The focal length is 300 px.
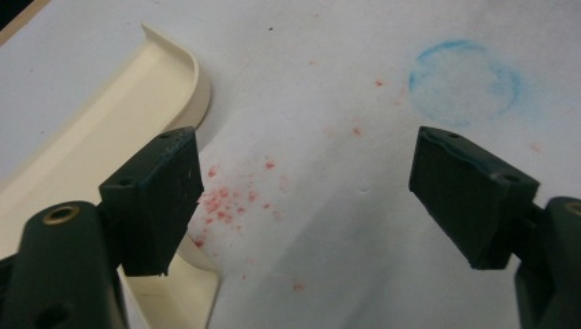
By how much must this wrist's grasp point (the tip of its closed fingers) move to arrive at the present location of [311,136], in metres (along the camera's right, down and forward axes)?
(0.006, -0.010, 0.042)

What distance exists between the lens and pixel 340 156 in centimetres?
14.1

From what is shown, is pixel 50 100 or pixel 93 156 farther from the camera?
pixel 50 100

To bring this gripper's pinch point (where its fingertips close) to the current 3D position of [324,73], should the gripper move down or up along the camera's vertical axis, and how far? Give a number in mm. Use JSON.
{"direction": "up", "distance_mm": 46}

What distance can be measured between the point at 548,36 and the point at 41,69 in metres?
0.358

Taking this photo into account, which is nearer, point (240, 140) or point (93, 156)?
point (240, 140)

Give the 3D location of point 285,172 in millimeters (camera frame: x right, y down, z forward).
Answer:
(-2, 4, 146)

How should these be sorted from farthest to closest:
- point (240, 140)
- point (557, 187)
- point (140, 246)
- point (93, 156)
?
point (93, 156) → point (240, 140) → point (557, 187) → point (140, 246)

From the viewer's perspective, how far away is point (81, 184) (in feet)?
0.599

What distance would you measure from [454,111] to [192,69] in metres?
0.147

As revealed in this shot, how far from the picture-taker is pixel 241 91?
0.177m

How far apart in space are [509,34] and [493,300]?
0.121 m

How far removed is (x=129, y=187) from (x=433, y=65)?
0.144m

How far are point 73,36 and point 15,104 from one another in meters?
0.077

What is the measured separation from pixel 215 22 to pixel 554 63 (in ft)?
0.647

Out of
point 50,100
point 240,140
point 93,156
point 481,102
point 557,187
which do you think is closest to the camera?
point 557,187

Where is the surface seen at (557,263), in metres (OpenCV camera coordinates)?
(0.052, 0.019, 0.058)

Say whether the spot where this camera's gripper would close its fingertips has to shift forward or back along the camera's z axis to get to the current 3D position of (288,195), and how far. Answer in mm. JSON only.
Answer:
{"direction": "forward", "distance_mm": 33}

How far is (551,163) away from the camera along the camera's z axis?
0.374 ft

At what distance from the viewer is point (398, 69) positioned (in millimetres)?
151

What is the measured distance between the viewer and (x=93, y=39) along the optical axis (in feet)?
0.833

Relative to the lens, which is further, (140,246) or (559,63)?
(559,63)

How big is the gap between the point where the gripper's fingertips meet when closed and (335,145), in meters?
0.040

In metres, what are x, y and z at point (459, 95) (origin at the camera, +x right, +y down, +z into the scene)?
(0.078, -0.032, 0.136)

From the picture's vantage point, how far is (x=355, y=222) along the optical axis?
0.126 meters

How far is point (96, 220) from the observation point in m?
0.067

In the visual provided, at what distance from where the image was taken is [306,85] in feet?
0.539
